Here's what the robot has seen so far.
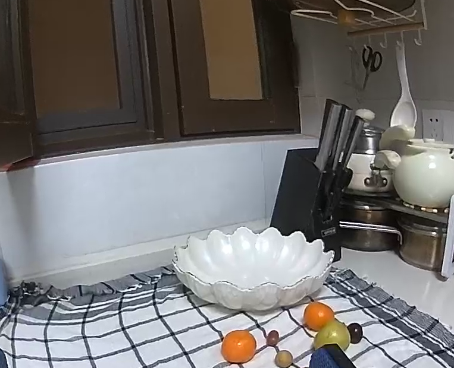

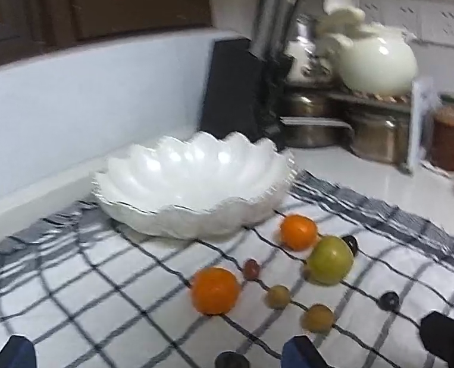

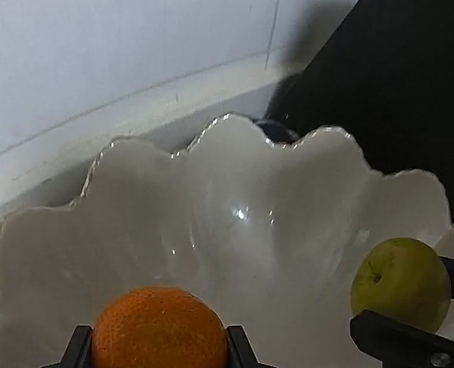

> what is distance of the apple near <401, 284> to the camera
5.4 inches
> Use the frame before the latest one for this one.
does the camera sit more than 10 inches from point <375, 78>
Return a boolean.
True
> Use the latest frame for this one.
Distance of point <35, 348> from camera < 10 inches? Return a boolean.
True
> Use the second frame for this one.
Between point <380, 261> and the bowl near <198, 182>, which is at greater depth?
The bowl near <198, 182>
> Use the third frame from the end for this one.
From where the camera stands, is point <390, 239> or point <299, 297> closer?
Point <299, 297>
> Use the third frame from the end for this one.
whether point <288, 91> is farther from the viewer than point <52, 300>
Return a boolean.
True
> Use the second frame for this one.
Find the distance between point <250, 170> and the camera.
22.8 inches
